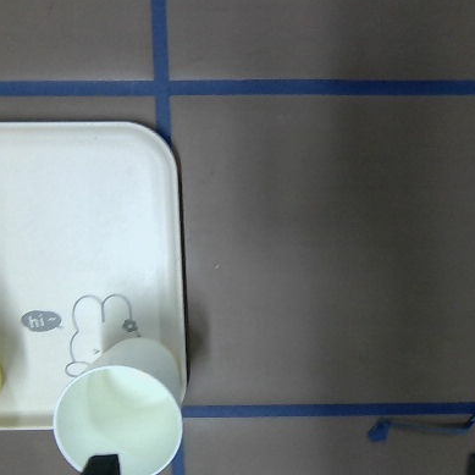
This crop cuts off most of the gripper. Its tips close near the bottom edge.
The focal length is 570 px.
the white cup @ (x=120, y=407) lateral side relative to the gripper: left
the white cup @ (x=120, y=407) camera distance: 41.9 cm
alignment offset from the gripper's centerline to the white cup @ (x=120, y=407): left: 11.4 cm, then down: 7.9 cm
